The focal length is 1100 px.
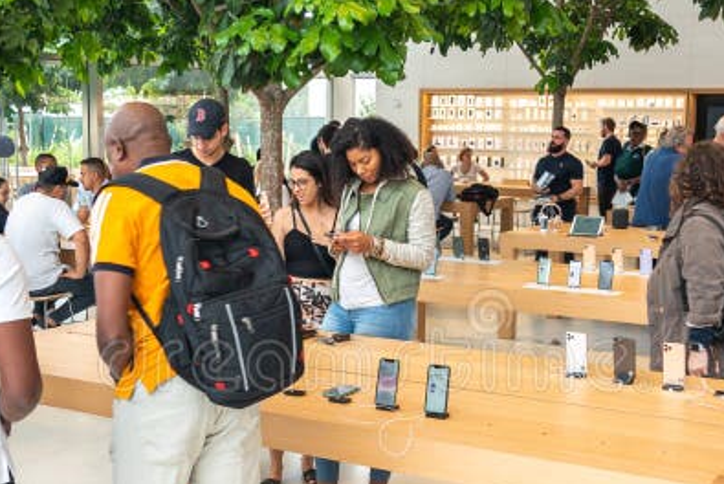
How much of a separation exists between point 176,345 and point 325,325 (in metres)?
1.99

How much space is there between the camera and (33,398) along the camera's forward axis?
204cm

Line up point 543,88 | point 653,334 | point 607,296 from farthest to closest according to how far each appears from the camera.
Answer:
point 543,88
point 607,296
point 653,334

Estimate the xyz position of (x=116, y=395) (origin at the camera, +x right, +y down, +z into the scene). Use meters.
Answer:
(-0.52, 0.32, 2.31)

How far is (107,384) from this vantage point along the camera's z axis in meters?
3.22

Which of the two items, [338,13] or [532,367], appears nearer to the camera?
[532,367]

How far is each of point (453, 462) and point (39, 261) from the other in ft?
12.0

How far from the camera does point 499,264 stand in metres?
6.44

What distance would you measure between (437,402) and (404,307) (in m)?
1.29

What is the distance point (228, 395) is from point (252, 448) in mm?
255

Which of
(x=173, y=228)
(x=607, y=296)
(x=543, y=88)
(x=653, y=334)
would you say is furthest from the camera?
(x=543, y=88)

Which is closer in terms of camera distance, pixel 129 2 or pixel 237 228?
pixel 237 228

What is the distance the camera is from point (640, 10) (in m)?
10.9

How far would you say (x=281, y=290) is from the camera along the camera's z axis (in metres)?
2.31

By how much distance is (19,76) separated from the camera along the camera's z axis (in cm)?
707

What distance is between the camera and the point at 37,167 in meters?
10.4

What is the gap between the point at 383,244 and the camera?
3.91m

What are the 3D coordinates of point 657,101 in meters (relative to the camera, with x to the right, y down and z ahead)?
(3.96, -1.87, 14.89)

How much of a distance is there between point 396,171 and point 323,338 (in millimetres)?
673

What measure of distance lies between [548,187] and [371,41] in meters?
6.37

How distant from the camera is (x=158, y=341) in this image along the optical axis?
2.24m

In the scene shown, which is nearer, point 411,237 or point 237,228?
point 237,228

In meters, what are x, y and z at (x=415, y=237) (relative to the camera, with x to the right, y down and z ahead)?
(0.19, -0.01, 3.99)
